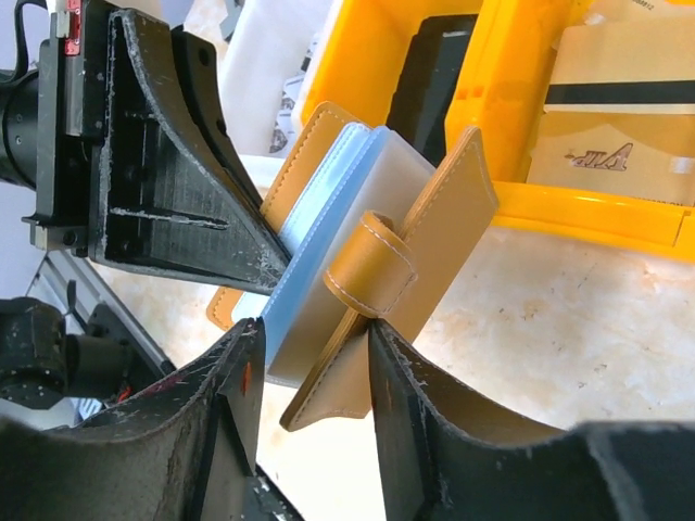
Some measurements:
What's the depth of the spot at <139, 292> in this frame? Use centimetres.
52.5cm.
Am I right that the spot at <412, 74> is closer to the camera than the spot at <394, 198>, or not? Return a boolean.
False
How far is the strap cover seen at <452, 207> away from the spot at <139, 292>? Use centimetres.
45.7cm.
